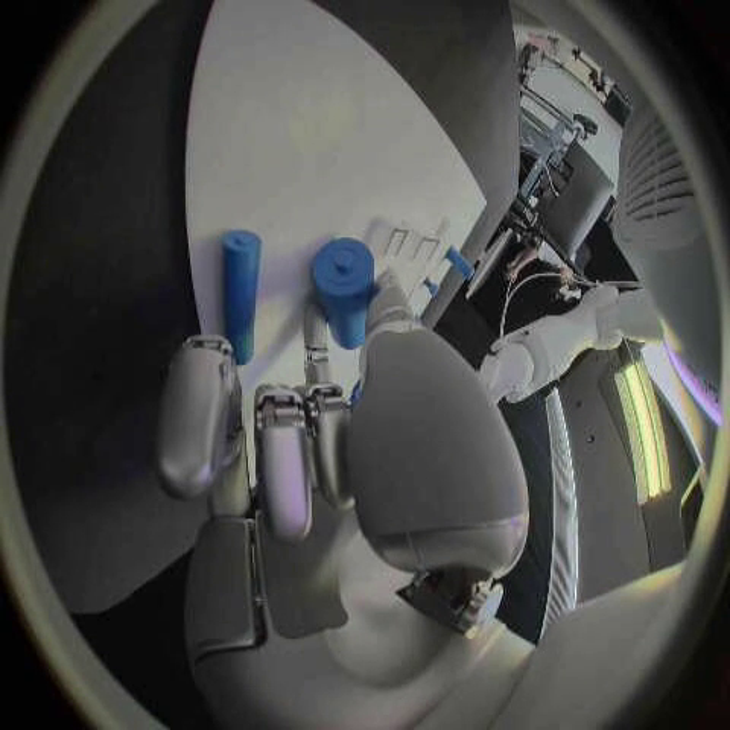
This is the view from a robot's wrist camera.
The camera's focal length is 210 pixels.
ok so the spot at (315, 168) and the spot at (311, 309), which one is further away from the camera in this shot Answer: spot at (311, 309)
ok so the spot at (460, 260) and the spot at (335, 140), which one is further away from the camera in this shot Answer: spot at (460, 260)
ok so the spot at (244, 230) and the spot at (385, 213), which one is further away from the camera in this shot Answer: spot at (385, 213)
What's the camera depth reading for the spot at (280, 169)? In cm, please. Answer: 6.2
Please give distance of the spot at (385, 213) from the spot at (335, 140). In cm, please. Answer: 6.1
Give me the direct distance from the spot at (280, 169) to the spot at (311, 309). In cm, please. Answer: 7.1
